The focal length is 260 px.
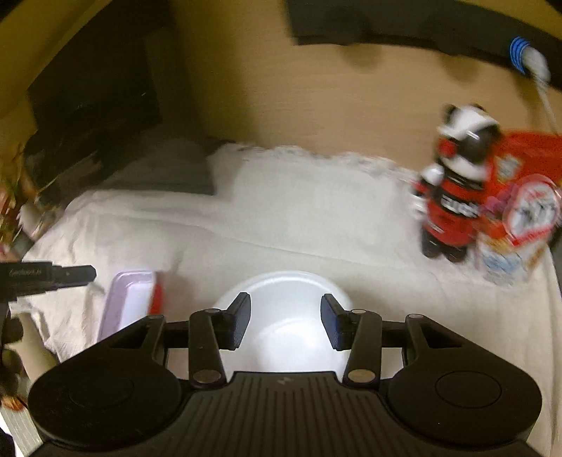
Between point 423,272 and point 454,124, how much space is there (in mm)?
228

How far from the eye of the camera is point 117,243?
476 mm

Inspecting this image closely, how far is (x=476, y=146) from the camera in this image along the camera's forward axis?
0.228 metres

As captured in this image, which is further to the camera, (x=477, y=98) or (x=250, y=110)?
(x=250, y=110)

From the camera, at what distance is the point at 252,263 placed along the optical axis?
43.4 cm

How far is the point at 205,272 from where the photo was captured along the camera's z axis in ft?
1.410

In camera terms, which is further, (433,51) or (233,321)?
(433,51)

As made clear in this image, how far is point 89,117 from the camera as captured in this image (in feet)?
1.360

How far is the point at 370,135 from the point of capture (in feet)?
1.321

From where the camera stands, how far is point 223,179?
484mm

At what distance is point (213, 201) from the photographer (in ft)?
1.625

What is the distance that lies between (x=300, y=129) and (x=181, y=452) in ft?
1.569

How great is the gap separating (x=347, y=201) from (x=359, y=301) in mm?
172

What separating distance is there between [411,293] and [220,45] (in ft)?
1.715

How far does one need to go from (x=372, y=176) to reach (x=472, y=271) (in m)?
0.238

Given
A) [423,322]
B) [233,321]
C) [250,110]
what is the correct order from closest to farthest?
[423,322] → [233,321] → [250,110]

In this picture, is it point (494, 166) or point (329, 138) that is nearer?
point (494, 166)

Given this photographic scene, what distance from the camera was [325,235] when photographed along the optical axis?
438mm

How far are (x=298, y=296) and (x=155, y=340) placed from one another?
20.6cm

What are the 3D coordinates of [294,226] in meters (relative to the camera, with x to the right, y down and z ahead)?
(0.021, -0.020, 0.453)

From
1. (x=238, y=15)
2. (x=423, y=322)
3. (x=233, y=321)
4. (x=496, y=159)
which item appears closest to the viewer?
(x=423, y=322)

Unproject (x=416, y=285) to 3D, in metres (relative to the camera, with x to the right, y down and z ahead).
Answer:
(0.201, 0.071, 0.356)

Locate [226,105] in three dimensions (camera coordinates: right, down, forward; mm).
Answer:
(-111, -259, 461)
